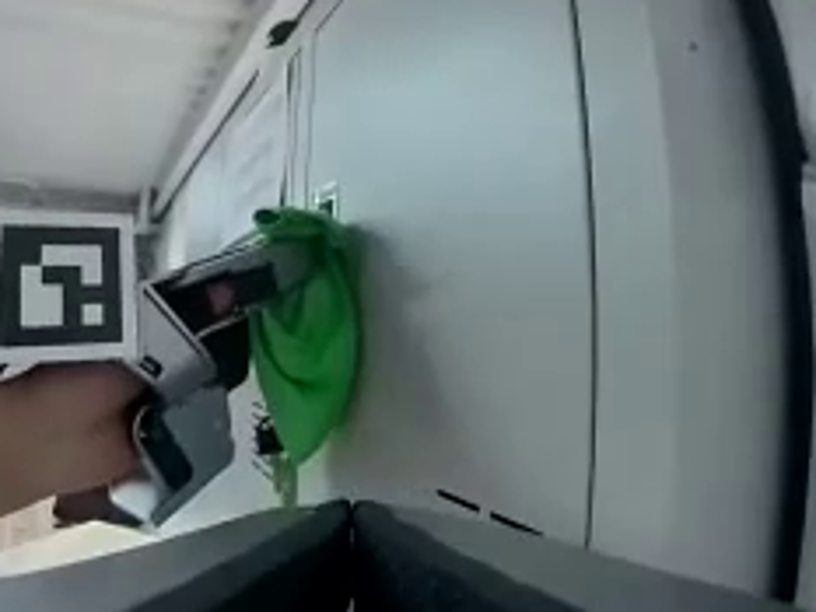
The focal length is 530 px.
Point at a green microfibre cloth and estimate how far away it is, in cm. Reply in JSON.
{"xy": [302, 333], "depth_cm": 31.2}
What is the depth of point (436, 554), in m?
0.09
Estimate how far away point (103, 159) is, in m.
4.00
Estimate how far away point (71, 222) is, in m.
0.21
